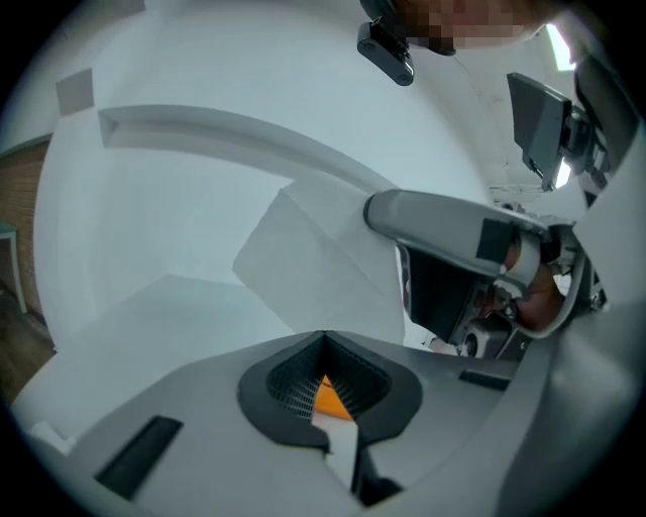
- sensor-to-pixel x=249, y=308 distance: 51 cm.
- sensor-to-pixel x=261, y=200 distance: 67 cm.
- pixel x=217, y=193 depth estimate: 58 cm.
